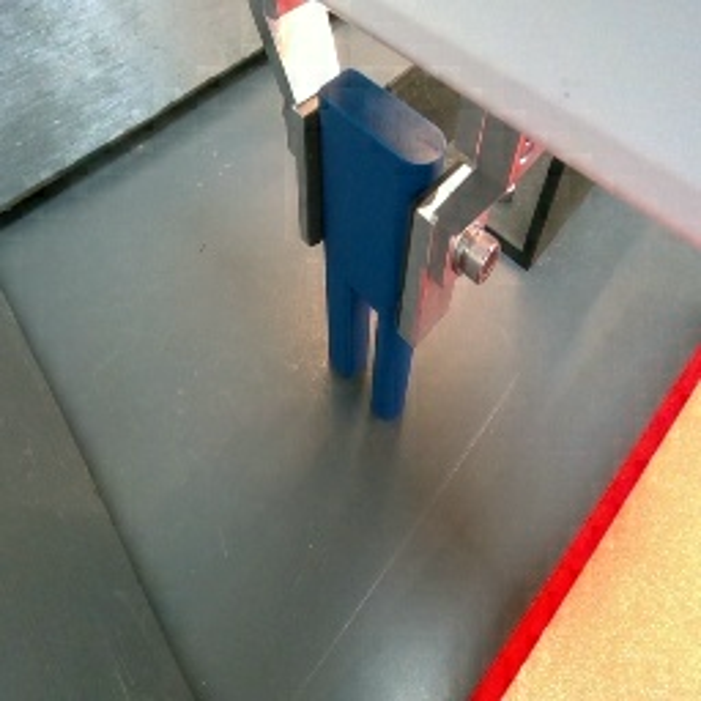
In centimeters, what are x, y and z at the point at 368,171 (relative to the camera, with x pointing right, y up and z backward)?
(0.7, 3.8, -12.0)

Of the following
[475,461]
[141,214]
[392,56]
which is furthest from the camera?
[392,56]

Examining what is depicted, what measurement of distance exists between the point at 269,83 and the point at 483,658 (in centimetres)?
29.9

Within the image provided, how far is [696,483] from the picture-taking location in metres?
0.122

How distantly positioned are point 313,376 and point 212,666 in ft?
0.313

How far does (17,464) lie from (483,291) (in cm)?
20.9

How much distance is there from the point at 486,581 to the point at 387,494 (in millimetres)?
44

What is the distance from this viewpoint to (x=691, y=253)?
0.233m

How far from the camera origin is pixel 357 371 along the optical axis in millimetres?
197

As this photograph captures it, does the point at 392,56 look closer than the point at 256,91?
No

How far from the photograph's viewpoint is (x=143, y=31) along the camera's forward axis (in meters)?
0.274

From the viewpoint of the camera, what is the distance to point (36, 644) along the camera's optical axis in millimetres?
119

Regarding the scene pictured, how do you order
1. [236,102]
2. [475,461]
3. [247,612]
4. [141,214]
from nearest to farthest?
[247,612] < [475,461] < [141,214] < [236,102]

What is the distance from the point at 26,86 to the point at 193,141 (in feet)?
0.302

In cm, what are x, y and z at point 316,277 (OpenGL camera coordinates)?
(-1.4, 3.0, -22.7)

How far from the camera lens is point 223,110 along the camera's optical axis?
297 mm

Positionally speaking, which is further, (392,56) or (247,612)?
(392,56)

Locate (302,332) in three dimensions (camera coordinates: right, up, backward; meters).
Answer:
(-0.019, 0.008, -0.211)

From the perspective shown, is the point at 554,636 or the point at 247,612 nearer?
the point at 554,636

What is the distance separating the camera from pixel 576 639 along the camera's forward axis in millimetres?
105

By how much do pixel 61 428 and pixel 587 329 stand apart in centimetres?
24.2

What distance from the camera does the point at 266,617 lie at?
0.505 feet

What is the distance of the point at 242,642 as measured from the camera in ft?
0.493
